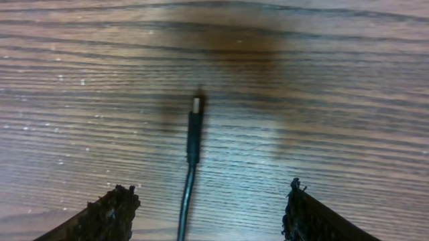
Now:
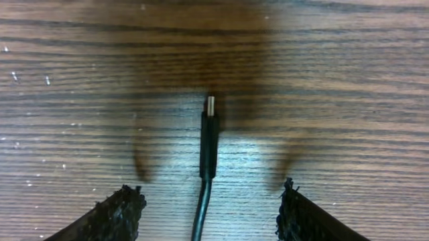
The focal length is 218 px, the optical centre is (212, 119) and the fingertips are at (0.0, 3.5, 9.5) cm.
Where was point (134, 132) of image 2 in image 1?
[141, 125]
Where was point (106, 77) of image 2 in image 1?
[123, 81]
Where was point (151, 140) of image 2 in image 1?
[153, 132]
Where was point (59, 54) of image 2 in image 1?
[93, 63]
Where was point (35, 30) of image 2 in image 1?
[78, 46]
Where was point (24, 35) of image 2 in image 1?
[71, 50]
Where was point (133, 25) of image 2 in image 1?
[144, 44]
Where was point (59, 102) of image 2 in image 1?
[88, 98]
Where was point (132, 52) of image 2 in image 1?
[142, 63]
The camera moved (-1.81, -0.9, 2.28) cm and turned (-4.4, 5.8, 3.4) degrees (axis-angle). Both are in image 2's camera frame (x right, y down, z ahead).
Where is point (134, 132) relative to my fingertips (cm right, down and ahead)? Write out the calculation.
Match in image 1: (141, 125)
Lens distortion: small
Corrected for the turn = (141, 125) rotated by (4.4, -5.8, -3.4) degrees = (116, 113)
Disparity in y = 113 - 132 = -19 px
Pixels from centre = 113 - 119 = -6 px
Depth = (focal length · move down - pixels from centre · move ahead) / disparity = (218 · (-0.9) - (-6) · 2.28) / (-19) = (-196.2 - (-13.68)) / (-19) = -182.52 / (-19) = 9.6 cm
Right of the camera = (x - centre x) · depth / focal length = (134 - 212) · 9.6 / 218 = -3.4 cm
Down from the camera = (y - centre y) · depth / focal length = (132 - 119) · 9.6 / 218 = 0.6 cm
Offset = (right, down, depth) - fingertips = (-3.4, 0.6, 9.6) - (0.0, 3.5, 9.5) = (-3.4, -2.9, 0.1) cm
Would closing now pinch that exact spot? no
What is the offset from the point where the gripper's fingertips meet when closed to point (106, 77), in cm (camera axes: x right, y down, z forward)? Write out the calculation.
Match in image 1: (123, 81)
Lens distortion: small
Corrected for the turn = (123, 81) rotated by (4.4, -5.8, -3.4) degrees = (92, 68)
Disparity in x = 92 - 106 = -14 px
Pixels from centre = 92 - 212 = -120 px
Depth = (focal length · move right - pixels from centre · move ahead) / disparity = (218 · (-1.81) - (-120) · 2.28) / (-14) = (-394.58 - (-273.6)) / (-14) = -120.98 / (-14) = 8.6 cm
Right of the camera = (x - centre x) · depth / focal length = (106 - 212) · 8.6 / 218 = -4.2 cm
Down from the camera = (y - centre y) · depth / focal length = (77 - 119) · 8.6 / 218 = -1.7 cm
Offset = (right, down, depth) - fingertips = (-4.2, -1.7, 8.6) - (0.0, 3.5, 9.5) = (-4.2, -5.2, -0.9) cm
Would closing now pinch that exact spot? no
